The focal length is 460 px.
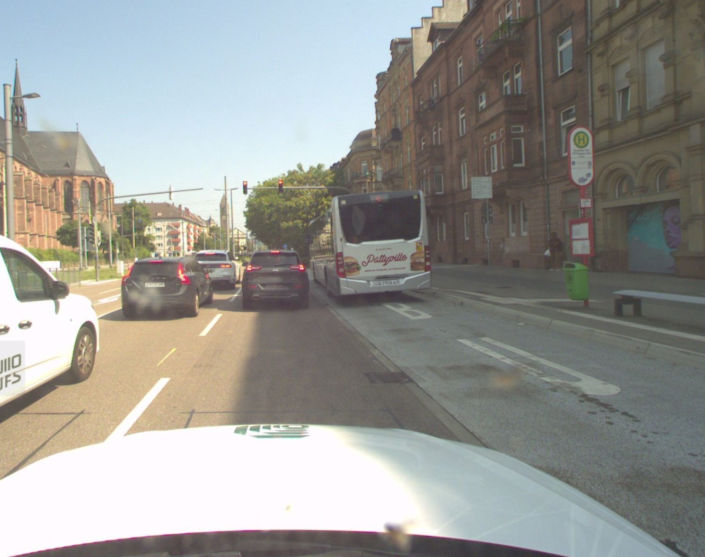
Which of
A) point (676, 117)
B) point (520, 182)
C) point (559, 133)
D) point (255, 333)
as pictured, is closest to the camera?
point (255, 333)

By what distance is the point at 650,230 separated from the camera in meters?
19.5

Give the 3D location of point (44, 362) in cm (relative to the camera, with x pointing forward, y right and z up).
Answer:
(420, -312, -85)

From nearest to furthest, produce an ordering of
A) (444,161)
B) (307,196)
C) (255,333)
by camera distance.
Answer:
(255,333)
(444,161)
(307,196)

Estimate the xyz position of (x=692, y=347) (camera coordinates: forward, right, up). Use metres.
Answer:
(6.22, 3.81, -0.76)

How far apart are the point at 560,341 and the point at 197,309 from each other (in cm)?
760

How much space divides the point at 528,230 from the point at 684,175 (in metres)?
8.74

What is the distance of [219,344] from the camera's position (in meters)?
7.53

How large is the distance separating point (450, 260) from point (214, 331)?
93.1ft

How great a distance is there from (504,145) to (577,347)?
19565 millimetres

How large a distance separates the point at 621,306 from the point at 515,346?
2.99m

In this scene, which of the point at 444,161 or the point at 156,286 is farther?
the point at 444,161

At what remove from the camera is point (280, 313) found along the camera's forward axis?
11477 mm

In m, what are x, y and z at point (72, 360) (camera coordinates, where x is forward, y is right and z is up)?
(4.87, -3.25, -0.96)

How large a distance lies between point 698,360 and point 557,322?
2.55 meters

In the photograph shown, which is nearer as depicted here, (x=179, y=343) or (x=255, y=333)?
(x=179, y=343)

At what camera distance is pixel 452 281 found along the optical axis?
1951cm

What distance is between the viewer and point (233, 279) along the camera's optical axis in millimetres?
18320

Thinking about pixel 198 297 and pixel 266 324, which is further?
pixel 198 297

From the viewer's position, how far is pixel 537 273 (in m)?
21.4

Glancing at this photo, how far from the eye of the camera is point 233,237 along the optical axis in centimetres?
5862

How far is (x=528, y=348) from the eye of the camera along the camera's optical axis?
7.12 metres

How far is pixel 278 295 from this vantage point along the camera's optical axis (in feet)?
39.1
